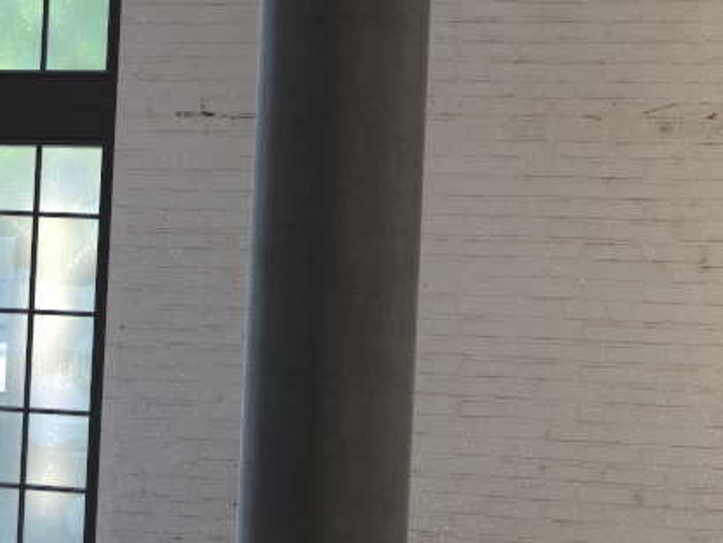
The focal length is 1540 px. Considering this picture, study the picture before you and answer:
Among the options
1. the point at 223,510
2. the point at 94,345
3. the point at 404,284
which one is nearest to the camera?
the point at 404,284

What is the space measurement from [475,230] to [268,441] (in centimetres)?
162

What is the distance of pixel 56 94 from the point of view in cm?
673

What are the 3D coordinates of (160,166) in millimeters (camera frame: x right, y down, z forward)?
(-798, -420, 6288)

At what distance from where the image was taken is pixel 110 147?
262 inches

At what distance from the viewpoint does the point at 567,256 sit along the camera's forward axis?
5.78 m

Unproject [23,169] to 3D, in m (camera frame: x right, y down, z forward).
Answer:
(-1.45, -0.44, 6.83)

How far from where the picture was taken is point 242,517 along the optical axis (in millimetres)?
4686

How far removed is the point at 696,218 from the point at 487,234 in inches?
31.3

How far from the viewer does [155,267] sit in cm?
627

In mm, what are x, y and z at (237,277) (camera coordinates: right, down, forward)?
(-487, 25, 6169)

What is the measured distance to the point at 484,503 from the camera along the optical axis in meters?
5.83

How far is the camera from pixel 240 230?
6175 mm

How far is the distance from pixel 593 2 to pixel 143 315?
217 centimetres

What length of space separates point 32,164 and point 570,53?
96.4 inches

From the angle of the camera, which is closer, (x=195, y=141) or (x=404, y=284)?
(x=404, y=284)

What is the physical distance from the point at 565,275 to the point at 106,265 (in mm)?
2018

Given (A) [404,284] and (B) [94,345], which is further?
(B) [94,345]

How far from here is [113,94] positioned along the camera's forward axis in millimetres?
6652

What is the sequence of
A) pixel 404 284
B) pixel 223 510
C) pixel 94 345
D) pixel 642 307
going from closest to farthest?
pixel 404 284, pixel 642 307, pixel 223 510, pixel 94 345

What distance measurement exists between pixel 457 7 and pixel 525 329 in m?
1.27

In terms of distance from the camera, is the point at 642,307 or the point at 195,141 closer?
the point at 642,307

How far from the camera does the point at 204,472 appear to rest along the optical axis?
6164mm
